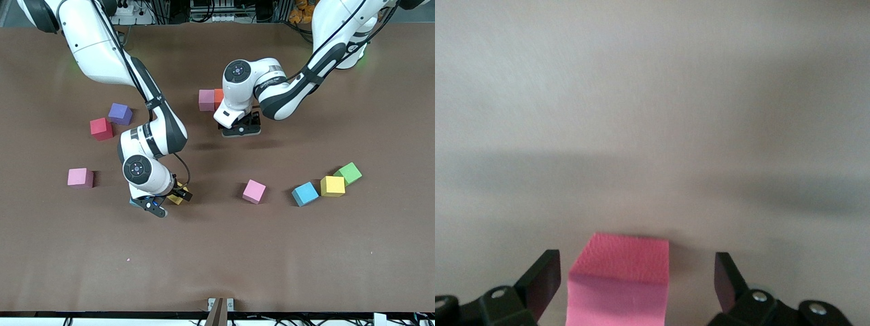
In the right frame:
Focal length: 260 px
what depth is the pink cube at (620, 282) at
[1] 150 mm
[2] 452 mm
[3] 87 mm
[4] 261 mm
[1]

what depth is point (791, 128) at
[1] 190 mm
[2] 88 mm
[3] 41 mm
[1]

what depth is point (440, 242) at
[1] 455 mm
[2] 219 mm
[2]

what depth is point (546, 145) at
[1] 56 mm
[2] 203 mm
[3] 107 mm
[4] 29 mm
[2]

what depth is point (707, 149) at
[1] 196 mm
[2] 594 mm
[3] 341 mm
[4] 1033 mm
[1]

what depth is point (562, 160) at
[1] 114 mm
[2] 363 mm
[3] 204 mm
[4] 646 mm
[3]

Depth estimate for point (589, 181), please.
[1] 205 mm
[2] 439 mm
[1]

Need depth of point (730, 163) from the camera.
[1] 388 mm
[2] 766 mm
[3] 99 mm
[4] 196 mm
[4]

